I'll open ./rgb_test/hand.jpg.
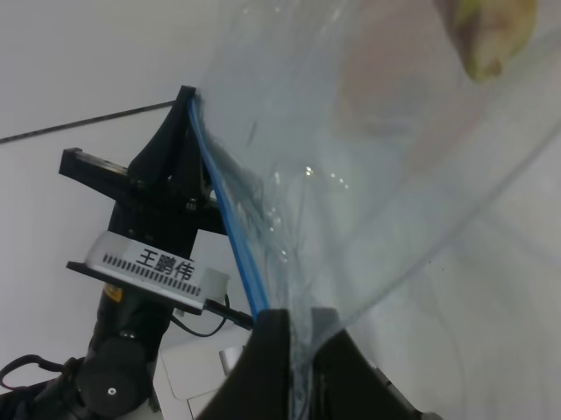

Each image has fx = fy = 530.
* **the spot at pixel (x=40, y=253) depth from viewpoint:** 715 mm
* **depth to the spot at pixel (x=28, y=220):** 698 mm
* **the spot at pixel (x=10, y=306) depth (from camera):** 730 mm
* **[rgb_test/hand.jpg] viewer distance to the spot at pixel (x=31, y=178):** 683 mm
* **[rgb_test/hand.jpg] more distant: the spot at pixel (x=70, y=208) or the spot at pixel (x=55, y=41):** the spot at pixel (x=70, y=208)
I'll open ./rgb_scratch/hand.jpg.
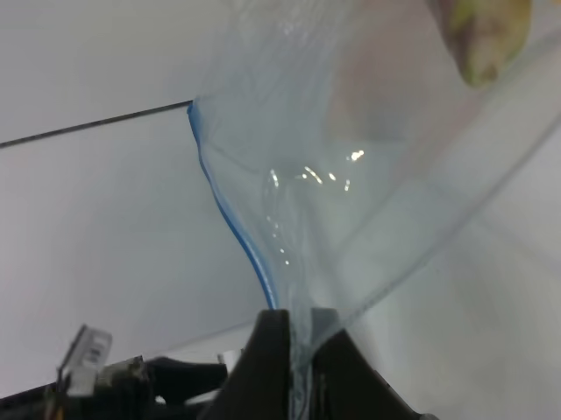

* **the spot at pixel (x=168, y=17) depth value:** 607 mm
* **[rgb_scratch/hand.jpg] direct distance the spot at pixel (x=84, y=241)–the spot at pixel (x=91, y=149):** 128 mm
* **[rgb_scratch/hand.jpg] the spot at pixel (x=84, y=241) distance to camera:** 724 mm
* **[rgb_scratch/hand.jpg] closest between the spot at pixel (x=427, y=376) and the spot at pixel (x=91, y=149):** the spot at pixel (x=427, y=376)
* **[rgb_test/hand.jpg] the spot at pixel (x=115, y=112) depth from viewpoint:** 670 mm
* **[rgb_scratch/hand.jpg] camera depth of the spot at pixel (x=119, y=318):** 782 mm
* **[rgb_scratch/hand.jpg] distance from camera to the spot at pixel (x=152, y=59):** 639 mm
